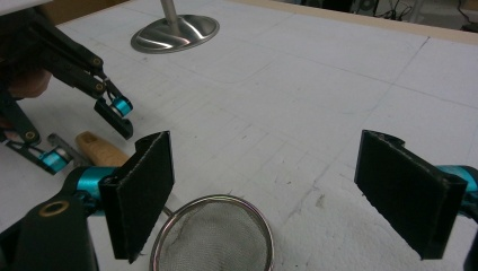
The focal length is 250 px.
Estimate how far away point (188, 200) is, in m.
0.175
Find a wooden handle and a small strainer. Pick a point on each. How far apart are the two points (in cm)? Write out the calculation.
Wooden handle: pixel (100, 150), depth ≈ 20.1 cm
Small strainer: pixel (214, 237), depth ≈ 15.3 cm
Offset in the image plane ≈ 11.1 cm
Depth offset = 20.1 - 15.3 = 4.8 cm
Total distance = √(offset in the image plane² + depth offset²) = √(11.1² + 4.8²) = 12.1 cm
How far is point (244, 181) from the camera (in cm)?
18.1
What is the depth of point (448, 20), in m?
1.666
